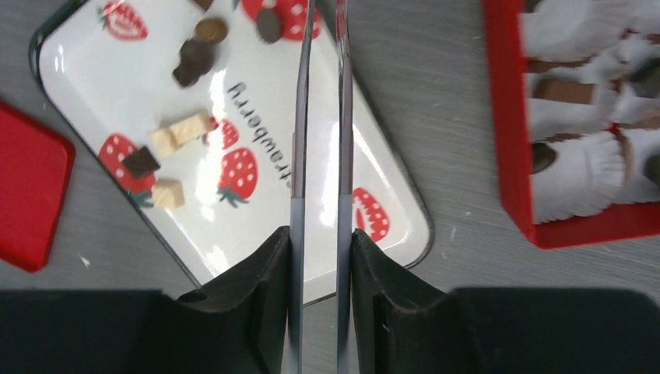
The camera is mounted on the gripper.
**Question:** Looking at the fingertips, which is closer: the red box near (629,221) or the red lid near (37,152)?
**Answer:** The red box

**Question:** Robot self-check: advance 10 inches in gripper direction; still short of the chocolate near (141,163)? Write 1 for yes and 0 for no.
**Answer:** 0

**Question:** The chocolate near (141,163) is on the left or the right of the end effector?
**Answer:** Left

